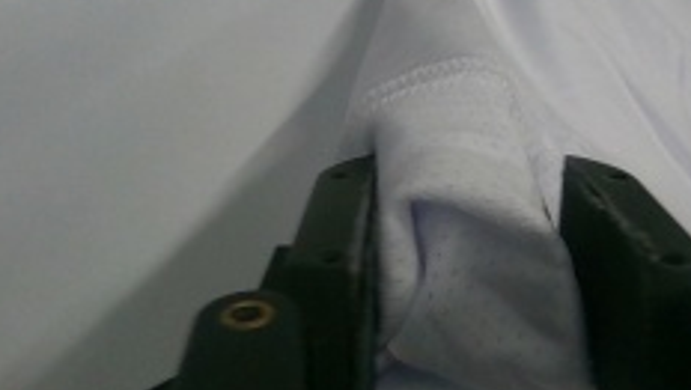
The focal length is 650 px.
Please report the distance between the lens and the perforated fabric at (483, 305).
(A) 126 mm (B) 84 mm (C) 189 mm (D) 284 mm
(B) 84 mm
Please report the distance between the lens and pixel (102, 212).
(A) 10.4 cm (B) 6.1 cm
(A) 10.4 cm
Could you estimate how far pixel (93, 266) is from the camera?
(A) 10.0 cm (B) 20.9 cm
(A) 10.0 cm
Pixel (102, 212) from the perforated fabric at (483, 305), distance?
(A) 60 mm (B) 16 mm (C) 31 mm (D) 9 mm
(A) 60 mm
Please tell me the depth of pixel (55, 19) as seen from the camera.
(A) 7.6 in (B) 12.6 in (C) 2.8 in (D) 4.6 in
(D) 4.6 in
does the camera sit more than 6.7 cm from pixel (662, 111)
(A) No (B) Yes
(B) Yes
